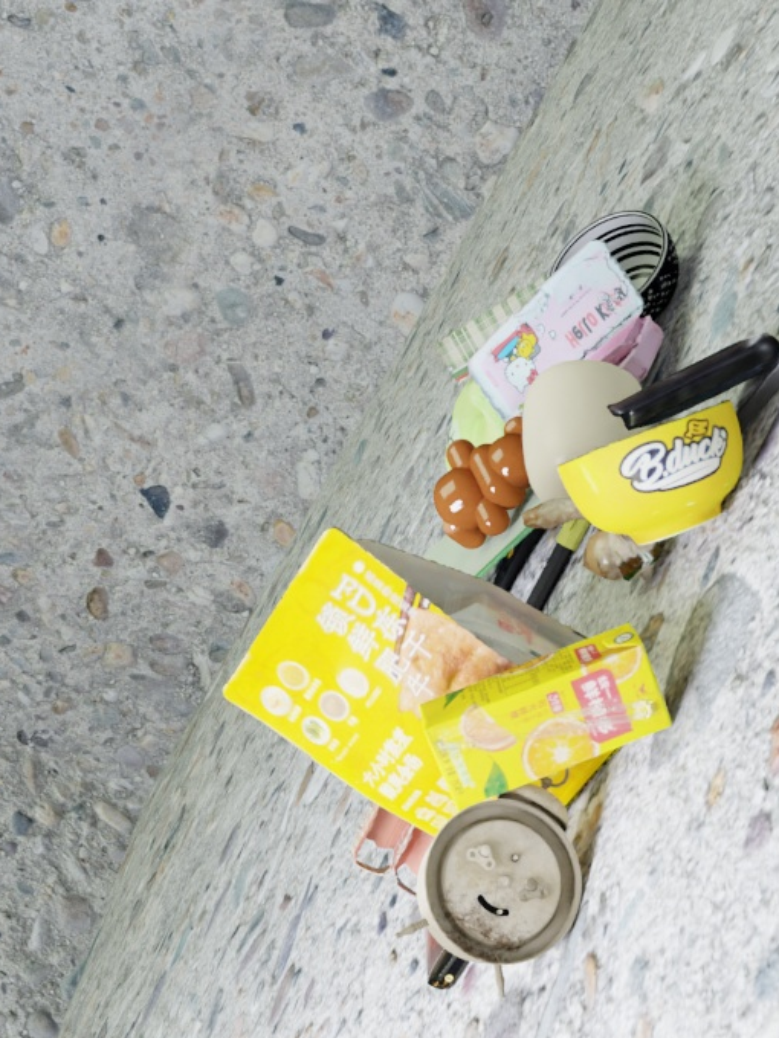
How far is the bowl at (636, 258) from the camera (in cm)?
124.8
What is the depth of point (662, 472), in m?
0.853
